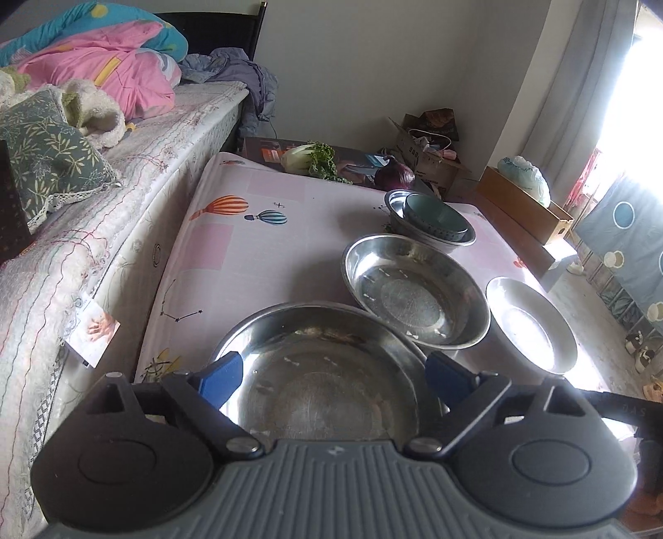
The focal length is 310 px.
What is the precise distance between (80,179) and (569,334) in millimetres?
746

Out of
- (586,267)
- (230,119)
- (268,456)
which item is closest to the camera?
(268,456)

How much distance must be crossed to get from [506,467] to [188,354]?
269mm

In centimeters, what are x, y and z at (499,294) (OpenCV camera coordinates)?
(25.0, 1.7, 42.4)

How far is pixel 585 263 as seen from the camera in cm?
201.2

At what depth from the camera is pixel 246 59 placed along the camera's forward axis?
1.334m

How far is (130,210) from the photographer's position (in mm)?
324

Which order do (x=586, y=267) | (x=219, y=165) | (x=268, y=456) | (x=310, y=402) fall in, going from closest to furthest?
(x=268, y=456) → (x=310, y=402) → (x=219, y=165) → (x=586, y=267)

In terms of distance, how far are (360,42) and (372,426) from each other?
2.007 metres

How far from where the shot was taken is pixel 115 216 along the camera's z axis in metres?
0.291

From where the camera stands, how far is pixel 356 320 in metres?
0.289

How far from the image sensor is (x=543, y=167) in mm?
1361

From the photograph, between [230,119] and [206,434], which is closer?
[206,434]

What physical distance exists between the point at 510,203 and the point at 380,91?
1.196 meters

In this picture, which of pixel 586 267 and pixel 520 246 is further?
pixel 586 267

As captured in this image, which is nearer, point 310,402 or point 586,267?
point 310,402

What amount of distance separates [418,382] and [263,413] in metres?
0.139

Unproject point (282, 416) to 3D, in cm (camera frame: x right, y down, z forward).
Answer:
(-4.3, 10.9, 23.5)

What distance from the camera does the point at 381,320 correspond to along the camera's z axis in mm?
290

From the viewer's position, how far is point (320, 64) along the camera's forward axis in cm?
154.6

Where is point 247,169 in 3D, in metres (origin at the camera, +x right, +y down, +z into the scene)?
(-0.174, -0.226, 0.566)

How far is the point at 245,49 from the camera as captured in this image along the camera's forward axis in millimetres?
1380

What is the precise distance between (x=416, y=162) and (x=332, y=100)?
665 mm
